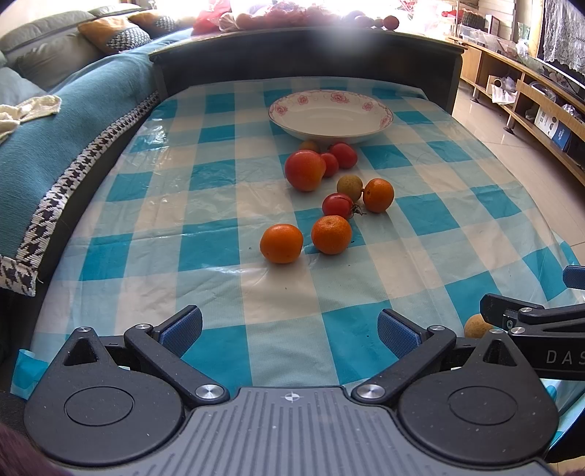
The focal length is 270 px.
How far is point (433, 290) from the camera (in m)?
0.204
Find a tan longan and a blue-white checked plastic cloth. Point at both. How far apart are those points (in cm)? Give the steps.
Tan longan: pixel (349, 187), depth ≈ 26.2 cm
Blue-white checked plastic cloth: pixel (205, 249), depth ≈ 23.9 cm
Offset in the image plane ≈ 14.8 cm
Depth offset = 26.2 − 23.9 = 2.3 cm
Total distance = √(offset in the image plane² + depth offset²) = √(14.8² + 2.3²) = 15.0 cm
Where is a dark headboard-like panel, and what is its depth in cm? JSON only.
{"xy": [304, 55], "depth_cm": 42.0}
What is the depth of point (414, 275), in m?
0.215
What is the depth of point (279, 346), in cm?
18.2
